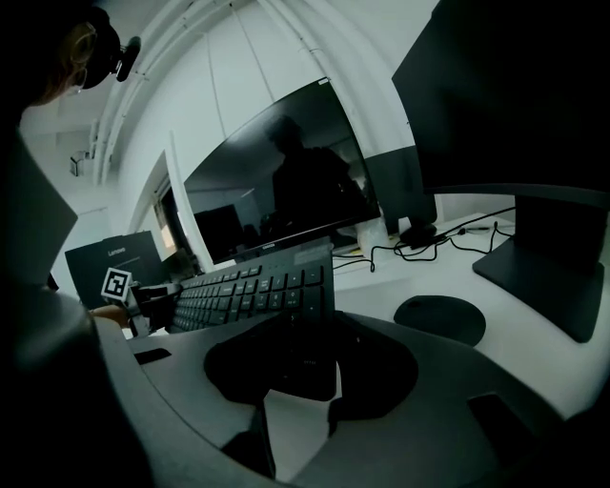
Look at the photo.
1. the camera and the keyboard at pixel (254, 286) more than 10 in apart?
no
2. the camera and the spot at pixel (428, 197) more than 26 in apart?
no
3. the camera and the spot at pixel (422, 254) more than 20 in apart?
no
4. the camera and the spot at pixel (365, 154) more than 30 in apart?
no
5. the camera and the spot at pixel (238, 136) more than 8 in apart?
yes
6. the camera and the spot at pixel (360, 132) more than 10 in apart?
yes
